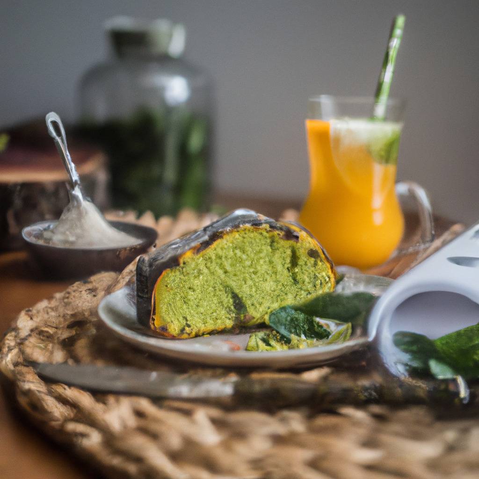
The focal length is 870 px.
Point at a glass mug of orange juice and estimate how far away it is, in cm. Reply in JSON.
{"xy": [358, 181], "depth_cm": 63.0}
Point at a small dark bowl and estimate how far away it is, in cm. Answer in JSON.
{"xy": [85, 257], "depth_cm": 56.8}
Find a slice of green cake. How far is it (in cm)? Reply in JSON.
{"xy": [230, 276], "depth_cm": 50.8}
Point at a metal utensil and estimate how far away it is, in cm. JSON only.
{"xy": [254, 385], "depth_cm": 43.7}
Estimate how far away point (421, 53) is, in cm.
87.7
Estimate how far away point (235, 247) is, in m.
0.505
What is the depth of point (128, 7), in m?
1.025
